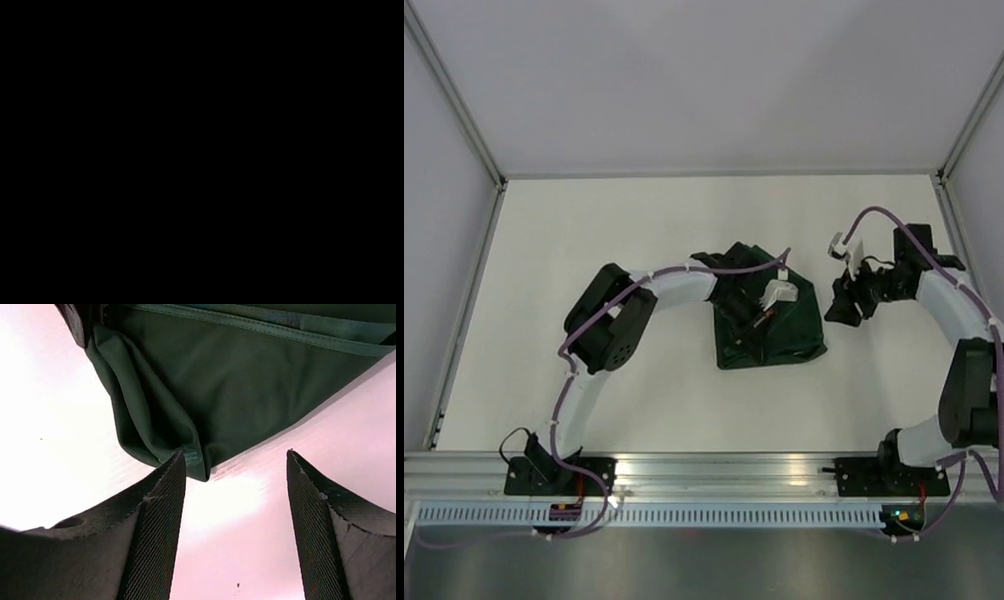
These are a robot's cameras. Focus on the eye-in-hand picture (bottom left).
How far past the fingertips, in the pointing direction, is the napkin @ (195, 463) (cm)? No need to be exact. about 4 centimeters
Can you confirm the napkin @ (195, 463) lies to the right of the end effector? no
